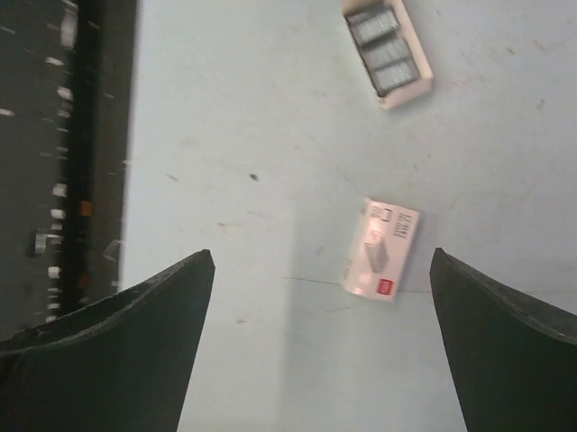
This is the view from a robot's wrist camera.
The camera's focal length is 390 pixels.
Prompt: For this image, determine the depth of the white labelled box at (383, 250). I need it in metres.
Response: About 0.212 metres.

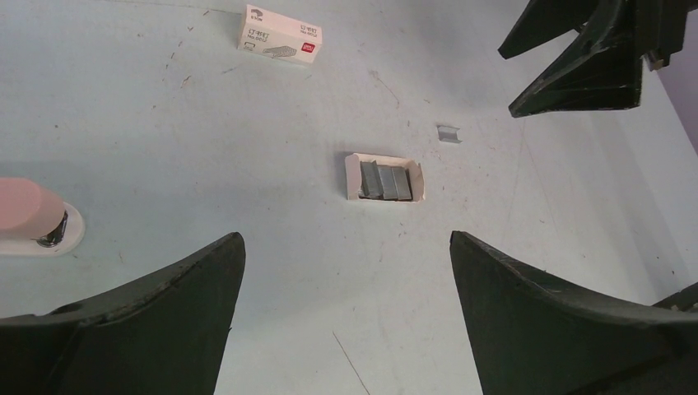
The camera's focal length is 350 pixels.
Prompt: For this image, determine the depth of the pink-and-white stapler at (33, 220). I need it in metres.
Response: About 0.137 metres.

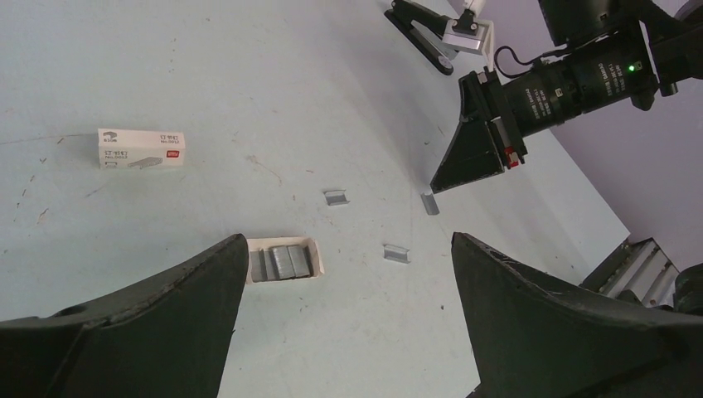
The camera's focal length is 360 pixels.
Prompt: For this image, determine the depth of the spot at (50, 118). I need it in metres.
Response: About 0.257 metres.

